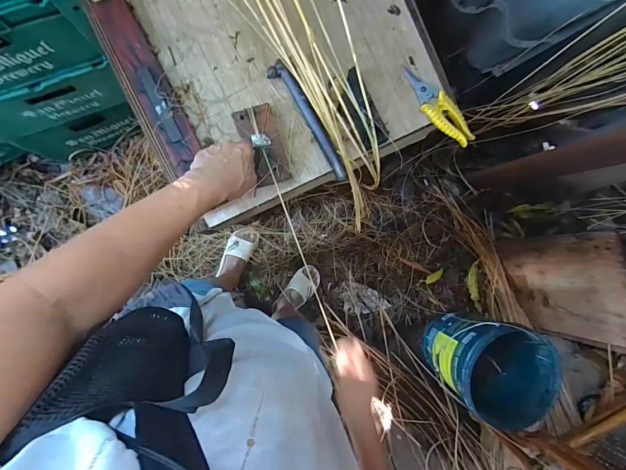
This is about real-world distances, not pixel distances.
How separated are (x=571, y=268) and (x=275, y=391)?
1.196 meters

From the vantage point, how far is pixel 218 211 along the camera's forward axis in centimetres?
54.0

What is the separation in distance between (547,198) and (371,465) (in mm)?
1242

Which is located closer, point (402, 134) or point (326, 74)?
point (326, 74)

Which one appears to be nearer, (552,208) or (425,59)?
(425,59)

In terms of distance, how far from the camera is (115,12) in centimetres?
51.0

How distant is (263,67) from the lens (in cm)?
54.5

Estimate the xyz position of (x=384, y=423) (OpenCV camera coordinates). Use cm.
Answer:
(26.6, 69.6, 117.5)

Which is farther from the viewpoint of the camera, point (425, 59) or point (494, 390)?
point (494, 390)

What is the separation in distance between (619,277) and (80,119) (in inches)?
65.98

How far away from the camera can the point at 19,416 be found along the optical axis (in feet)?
0.598

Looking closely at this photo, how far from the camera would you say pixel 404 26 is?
557 mm

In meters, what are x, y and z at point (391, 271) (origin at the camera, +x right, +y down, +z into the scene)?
(0.323, 0.149, 1.319)

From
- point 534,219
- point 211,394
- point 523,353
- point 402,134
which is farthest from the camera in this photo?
point 534,219

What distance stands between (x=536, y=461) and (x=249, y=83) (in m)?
1.177

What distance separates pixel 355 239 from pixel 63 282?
110.7 cm

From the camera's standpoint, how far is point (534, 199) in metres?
1.270

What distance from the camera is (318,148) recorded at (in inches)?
21.62

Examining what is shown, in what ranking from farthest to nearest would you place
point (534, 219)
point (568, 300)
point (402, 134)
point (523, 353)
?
point (534, 219) → point (568, 300) → point (523, 353) → point (402, 134)

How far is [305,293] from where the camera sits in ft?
4.241

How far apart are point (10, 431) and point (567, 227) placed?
1720mm

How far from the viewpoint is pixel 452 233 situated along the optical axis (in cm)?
131.7

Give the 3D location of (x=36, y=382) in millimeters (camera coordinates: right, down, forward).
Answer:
(-167, 89, 196)
